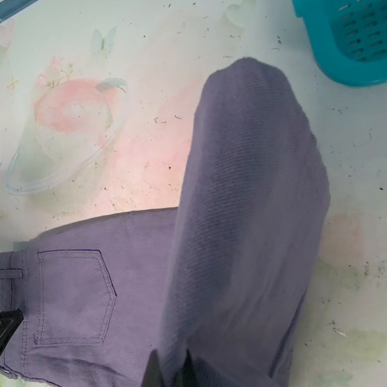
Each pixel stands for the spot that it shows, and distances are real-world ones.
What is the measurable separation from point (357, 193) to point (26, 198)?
45.7 centimetres

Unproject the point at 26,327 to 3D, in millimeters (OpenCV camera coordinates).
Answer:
(-251, 188, 361)

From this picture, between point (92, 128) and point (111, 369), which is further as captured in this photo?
point (92, 128)

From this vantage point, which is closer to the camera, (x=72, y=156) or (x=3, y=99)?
(x=72, y=156)

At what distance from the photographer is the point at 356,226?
27.1cm

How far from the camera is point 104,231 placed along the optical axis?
0.350 m

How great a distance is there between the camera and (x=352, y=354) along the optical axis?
26.2cm

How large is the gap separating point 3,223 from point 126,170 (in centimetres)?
26.5

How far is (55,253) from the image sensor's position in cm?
36.8

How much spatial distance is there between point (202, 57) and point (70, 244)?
29.4 centimetres

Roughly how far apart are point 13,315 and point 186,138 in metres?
0.321

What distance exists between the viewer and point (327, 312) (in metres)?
0.271

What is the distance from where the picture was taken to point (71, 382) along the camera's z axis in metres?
0.332

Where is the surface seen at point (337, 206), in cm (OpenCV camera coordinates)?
(13.9, 1.2, 27.7)

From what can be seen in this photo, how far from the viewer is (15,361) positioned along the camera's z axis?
1.178ft

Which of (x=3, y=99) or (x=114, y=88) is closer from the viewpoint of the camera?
(x=114, y=88)

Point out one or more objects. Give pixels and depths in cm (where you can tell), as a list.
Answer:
- pocket (73, 295): 35.0 cm
- leg (244, 209)

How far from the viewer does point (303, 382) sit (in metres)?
0.271
